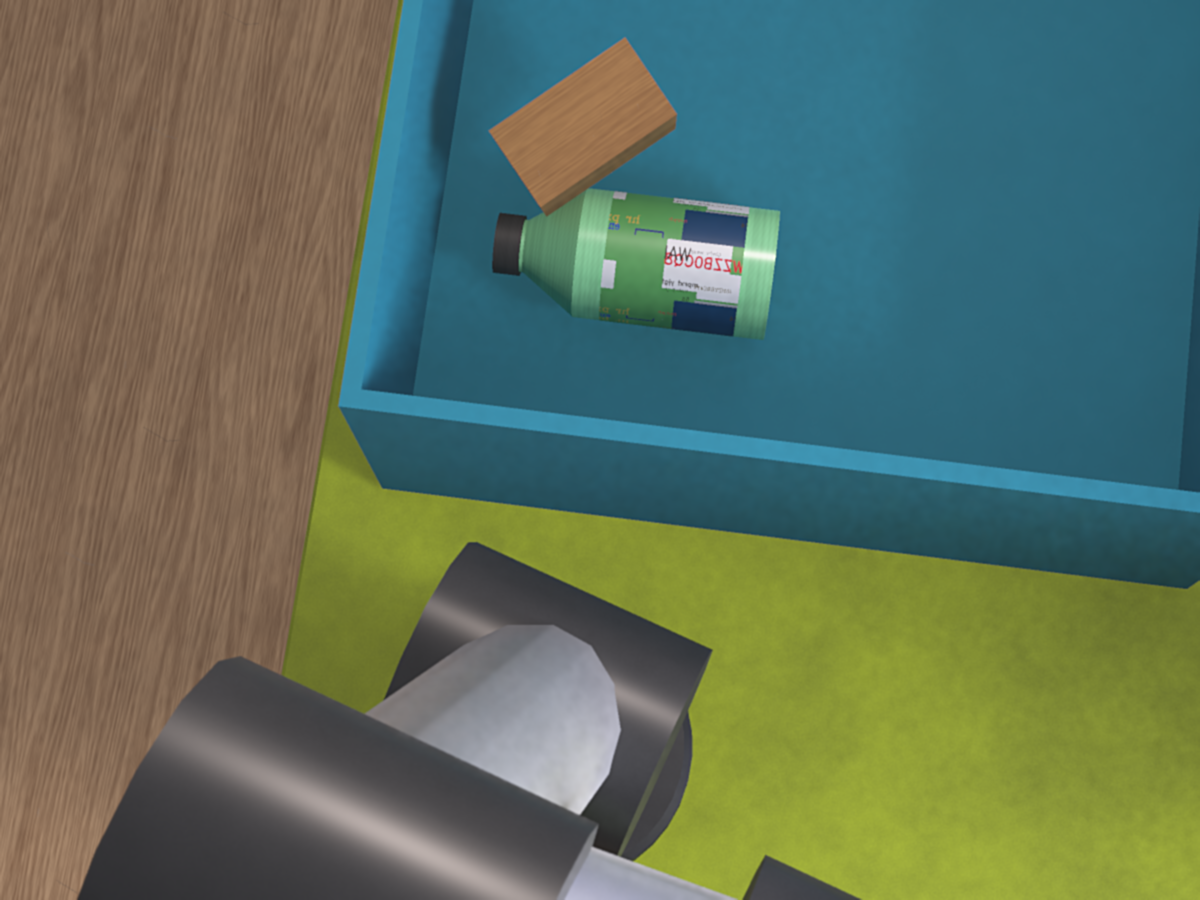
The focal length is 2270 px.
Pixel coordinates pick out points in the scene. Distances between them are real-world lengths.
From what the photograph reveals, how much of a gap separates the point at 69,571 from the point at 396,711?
3.839 ft

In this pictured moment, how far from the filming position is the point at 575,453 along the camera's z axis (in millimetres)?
994

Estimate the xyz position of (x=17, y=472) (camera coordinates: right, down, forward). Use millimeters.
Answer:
(-465, 18, 1810)

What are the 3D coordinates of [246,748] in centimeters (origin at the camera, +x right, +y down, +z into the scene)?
(-8.7, 7.4, 56.1)

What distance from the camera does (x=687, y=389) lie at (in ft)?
3.73

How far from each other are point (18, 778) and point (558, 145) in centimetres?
92.1

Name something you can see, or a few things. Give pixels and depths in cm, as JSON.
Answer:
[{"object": "block", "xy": [585, 127], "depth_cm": 104.4}]

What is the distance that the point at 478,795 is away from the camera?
573mm

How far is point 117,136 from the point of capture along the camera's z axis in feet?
6.14

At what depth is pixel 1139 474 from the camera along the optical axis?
3.684 feet

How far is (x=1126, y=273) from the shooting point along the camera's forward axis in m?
1.15

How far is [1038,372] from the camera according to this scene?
1.14 meters

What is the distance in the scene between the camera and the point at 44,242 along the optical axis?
1.85 metres

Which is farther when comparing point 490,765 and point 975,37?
point 975,37

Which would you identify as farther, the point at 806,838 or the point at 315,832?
the point at 806,838

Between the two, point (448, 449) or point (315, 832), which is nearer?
point (315, 832)

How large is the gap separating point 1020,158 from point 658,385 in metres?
0.22

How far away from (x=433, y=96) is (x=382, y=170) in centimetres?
10.2
